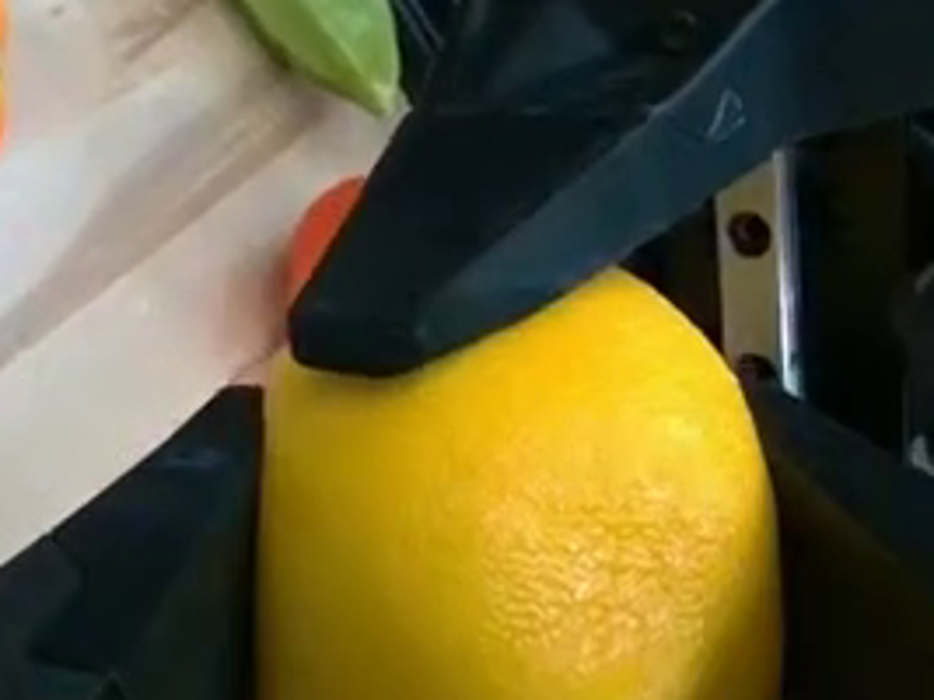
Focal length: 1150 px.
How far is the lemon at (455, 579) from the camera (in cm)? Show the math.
Actual size ~ 3.8 cm
Edges: (260, 579), (774, 579)
Size in the image = 774 - 260 = 514 px
Distance from the camera = focal length * actual size / size in the image = 1150 * 3.8 / 514 = 8.5 cm
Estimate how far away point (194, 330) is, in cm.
35.3
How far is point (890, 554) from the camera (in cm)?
7.4
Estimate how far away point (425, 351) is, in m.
0.086
